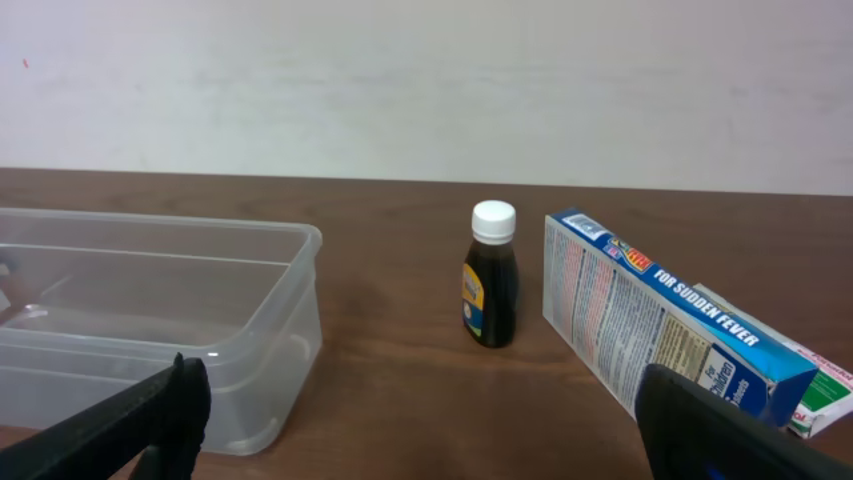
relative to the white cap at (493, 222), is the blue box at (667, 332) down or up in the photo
Down.
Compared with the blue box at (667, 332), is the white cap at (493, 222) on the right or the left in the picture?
Left.
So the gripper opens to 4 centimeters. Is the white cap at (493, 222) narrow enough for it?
Yes.
